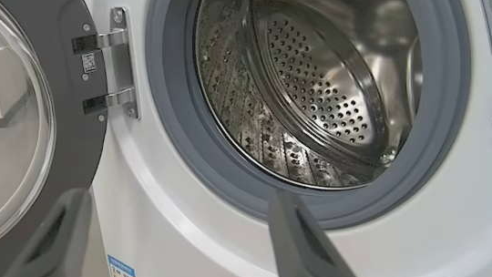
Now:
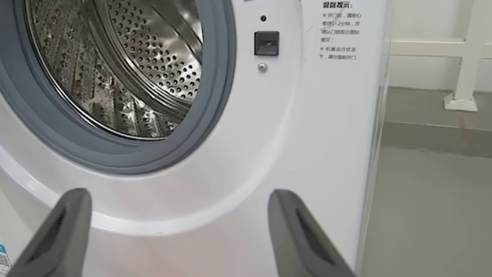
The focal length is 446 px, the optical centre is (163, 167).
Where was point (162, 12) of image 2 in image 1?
[330, 40]
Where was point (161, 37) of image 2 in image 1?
[323, 67]
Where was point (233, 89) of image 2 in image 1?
[452, 155]
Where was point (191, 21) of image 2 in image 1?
[365, 53]
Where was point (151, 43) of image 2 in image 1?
[311, 72]
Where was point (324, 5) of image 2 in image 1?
out of view
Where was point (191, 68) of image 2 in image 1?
[354, 104]
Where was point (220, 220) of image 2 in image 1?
out of view
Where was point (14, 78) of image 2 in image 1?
[175, 105]
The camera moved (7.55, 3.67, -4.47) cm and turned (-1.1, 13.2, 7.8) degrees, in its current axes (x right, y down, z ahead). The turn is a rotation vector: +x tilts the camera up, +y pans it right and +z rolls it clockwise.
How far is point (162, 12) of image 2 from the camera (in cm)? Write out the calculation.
Match in image 1: (330, 40)
Lens distortion: small
Without the rotation = (330, 40) rotated by (1.1, -13.2, -7.8) degrees = (203, 24)
Shift in x = 203 − 162 = 41 px
Pixels from centre = 203 − 163 = 40 px
Depth = (focal length × move right − pixels from centre × move ahead) / shift = (446 × 7.55 − 40 × (-4.47)) / 41 = (3367.3 − (-178.8)) / 41 = 3546.1 / 41 = 86.5 cm
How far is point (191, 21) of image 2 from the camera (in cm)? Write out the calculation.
Match in image 1: (365, 53)
Lens distortion: small
Without the rotation = (365, 53) rotated by (1.1, -13.2, -7.8) degrees = (236, 34)
Shift in x = 236 − 191 = 45 px
Pixels from centre = 236 − 163 = 73 px
Depth = (focal length × move right − pixels from centre × move ahead) / shift = (446 × 7.55 − 73 × (-4.47)) / 45 = (3367.3 − (-326.31)) / 45 = 3693.61 / 45 = 82.1 cm
